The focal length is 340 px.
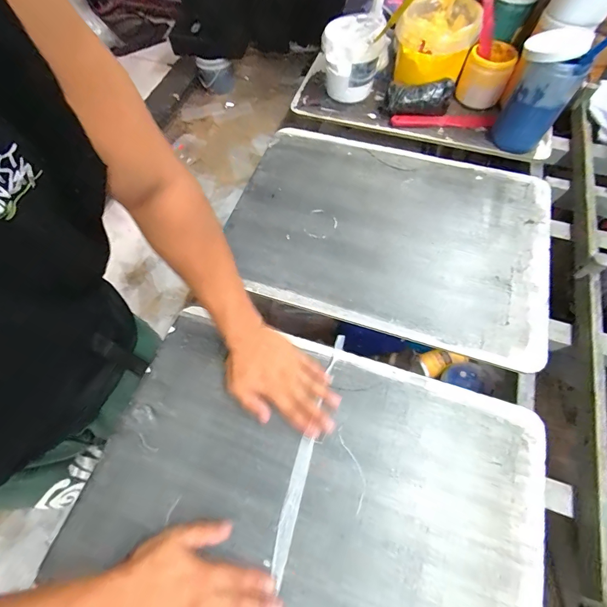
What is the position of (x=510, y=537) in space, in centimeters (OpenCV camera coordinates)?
(24.8, 28.1, 41.9)

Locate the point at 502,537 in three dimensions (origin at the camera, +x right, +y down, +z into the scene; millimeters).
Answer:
(238, 281, 419)

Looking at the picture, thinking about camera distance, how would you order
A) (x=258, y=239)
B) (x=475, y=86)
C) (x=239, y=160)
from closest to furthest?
(x=258, y=239)
(x=475, y=86)
(x=239, y=160)

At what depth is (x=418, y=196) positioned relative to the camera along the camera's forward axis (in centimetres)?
66.5

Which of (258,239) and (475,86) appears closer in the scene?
(258,239)

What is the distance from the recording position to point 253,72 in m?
2.209

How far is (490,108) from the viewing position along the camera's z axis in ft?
2.528

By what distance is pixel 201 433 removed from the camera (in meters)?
0.482

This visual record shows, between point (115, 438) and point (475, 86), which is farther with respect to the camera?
point (475, 86)

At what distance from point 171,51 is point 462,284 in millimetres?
2361

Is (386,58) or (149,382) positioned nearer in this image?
(149,382)

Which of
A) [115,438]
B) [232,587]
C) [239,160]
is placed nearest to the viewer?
[232,587]

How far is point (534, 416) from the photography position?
1.585ft

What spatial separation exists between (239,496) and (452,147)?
0.771 metres

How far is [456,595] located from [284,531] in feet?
0.676

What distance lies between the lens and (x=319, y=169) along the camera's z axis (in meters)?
0.698

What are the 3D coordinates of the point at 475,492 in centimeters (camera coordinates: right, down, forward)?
(21.8, 24.0, 44.2)

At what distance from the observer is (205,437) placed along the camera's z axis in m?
0.481

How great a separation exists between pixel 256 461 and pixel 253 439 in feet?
0.092

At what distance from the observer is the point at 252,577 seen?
39.4cm

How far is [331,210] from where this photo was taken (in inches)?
25.98

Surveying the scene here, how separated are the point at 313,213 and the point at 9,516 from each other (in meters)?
1.425
